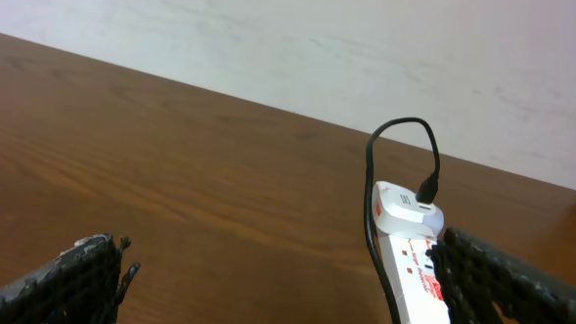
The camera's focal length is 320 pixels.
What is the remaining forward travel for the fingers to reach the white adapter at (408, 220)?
195 mm
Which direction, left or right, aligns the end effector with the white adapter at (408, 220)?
right
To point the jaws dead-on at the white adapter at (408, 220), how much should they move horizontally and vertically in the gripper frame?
right by 140 mm, down by 134 mm
